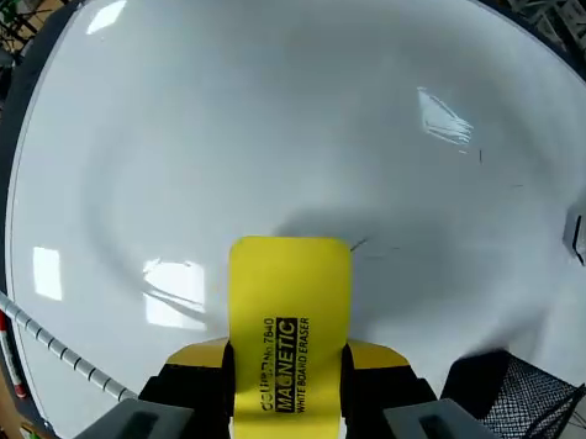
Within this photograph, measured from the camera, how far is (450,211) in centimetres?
15.7

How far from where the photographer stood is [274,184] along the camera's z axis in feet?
0.513

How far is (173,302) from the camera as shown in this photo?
0.493ft

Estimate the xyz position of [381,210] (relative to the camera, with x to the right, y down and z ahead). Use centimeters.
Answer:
(5.5, -0.6, 15.6)

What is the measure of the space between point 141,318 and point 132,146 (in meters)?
0.123

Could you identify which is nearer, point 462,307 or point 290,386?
point 290,386

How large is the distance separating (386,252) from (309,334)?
0.088 metres

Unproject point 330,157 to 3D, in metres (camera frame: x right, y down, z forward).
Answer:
(0.023, -0.039, 0.158)

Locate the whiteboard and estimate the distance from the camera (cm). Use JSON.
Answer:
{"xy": [257, 89], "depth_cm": 16.1}

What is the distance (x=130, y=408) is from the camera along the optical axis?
44 millimetres

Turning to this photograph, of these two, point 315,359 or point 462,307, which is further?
point 462,307

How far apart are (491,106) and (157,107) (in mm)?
275

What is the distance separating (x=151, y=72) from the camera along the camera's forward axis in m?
0.161

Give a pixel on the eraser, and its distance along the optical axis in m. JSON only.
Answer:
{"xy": [288, 336], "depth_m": 0.086}

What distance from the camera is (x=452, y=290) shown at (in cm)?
15.3

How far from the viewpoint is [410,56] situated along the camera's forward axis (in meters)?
0.165

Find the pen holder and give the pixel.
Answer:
(516, 403)

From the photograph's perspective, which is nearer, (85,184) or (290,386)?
(290,386)

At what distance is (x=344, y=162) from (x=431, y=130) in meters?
0.073

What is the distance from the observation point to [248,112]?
160mm

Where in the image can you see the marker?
[4,329]
